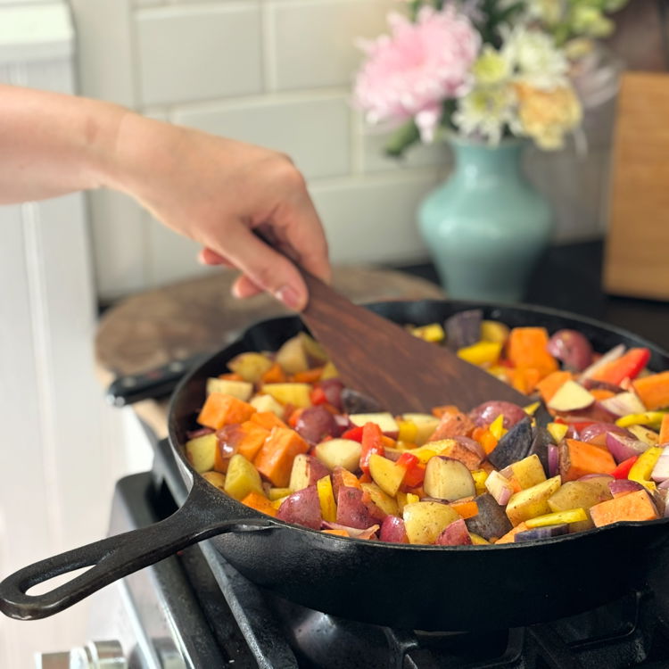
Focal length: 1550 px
| the red bell pepper piece at x=623, y=367 range from camera | 99 centimeters |
| the yellow bell pepper piece at x=557, y=518 to the sweet potato cube at x=624, y=508 dist | 4 centimeters |
| the red-skinned potato at x=495, y=411 overall length | 3 centimeters |
| the teal ceramic vase real width | 14 centimeters |
| length of the red bell pepper piece at x=623, y=367 | 4 centimeters |
| the sweet potato cube at x=624, y=508 estimated length | 3 centimeters |
